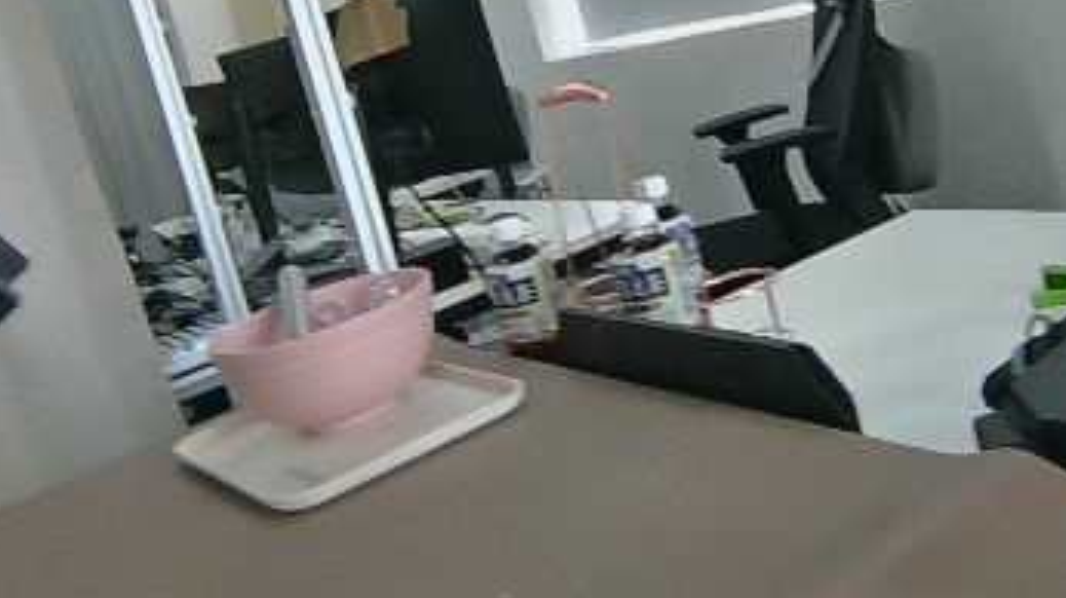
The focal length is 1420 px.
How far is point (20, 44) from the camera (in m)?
1.879
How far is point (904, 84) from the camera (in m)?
3.055
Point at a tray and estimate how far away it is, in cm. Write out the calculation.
Pixel: (284, 466)
Edges: (214, 474), (519, 397)
Span in the image = √((519 - 214)² + (474 - 397)²) = 315 px
Real span ≈ 26.8 cm
Depth = focal length × real span / span in the image = 1420 × 26.8 / 315 = 120.8 cm
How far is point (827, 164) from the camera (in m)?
3.057
